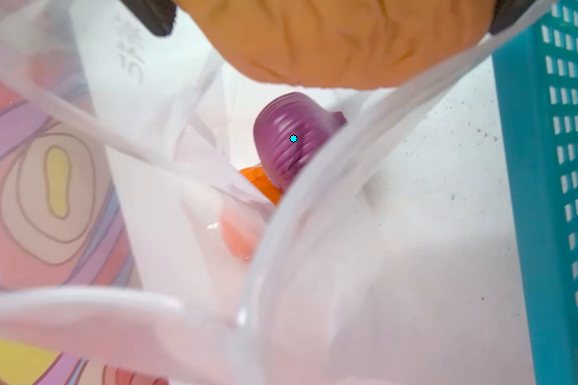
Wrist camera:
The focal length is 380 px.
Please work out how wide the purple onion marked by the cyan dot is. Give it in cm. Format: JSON {"value_cm": 5.7}
